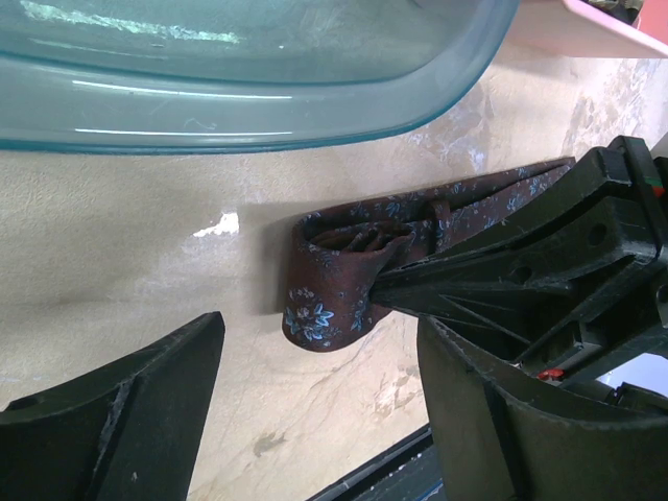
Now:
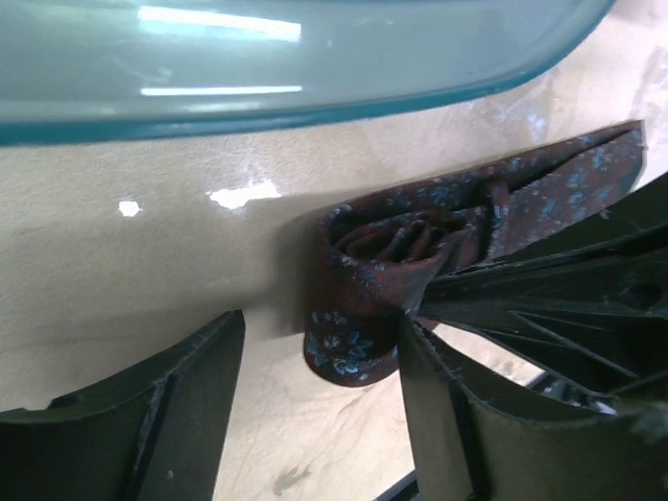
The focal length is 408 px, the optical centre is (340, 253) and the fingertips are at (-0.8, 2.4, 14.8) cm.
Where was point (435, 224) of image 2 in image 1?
[389, 232]
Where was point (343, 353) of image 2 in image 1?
[311, 321]
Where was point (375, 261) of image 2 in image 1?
[334, 249]
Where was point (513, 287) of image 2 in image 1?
[441, 275]
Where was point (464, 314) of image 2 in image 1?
[408, 300]
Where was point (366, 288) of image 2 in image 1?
[326, 268]
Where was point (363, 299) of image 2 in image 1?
[324, 277]
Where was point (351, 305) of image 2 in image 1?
[316, 282]
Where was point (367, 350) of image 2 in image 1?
[329, 319]
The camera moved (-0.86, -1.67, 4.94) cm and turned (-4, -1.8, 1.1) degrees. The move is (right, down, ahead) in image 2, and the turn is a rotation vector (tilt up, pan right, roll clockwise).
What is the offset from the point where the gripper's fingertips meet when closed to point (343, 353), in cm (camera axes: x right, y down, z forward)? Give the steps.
In image 1: (311, 321)
Lens distortion: small
Without the rotation = (311, 321) rotated by (4, 1.8, -1.1) degrees = (325, 292)
Shift in y = 292 - 353 = -61 px
Pixels from centre = 292 - 253 = 39 px
Depth = (focal length * move down - pixels from centre * move ahead) / shift = (408 * (-1.67) - 39 * 4.94) / (-61) = (-681.36 - 192.66) / (-61) = -874.02 / (-61) = 14.3 cm
Right of the camera = (x - centre x) * depth / focal length = (343 - 340) * 14.3 / 408 = 0.1 cm
Down from the camera = (y - centre y) * depth / focal length = (353 - 253) * 14.3 / 408 = 3.5 cm
From the fingertips = (right, down, depth) - fingertips = (0.1, 3.5, 14.3) - (-0.8, 2.4, 14.8) = (0.9, 1.1, -0.5) cm
Would the fingertips close on that exact spot? yes
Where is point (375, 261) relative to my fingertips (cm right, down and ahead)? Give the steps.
In image 1: (334, 249)
Lens distortion: small
Without the rotation = (334, 249) rotated by (4, 1.8, -1.1) degrees = (346, 220)
Shift in y = 220 - 261 = -41 px
Pixels from centre = 220 - 253 = -33 px
Depth = (focal length * move down - pixels from centre * move ahead) / shift = (408 * (-1.67) - (-33) * 4.94) / (-41) = (-681.36 - (-163.02)) / (-41) = -518.34 / (-41) = 12.6 cm
Right of the camera = (x - centre x) * depth / focal length = (375 - 340) * 12.6 / 408 = 1.1 cm
Down from the camera = (y - centre y) * depth / focal length = (261 - 253) * 12.6 / 408 = 0.2 cm
From the fingertips = (right, down, depth) - fingertips = (1.1, 0.2, 12.6) - (-0.8, 2.4, 14.8) = (1.9, -2.2, -2.2) cm
Would the fingertips close on that exact spot? no
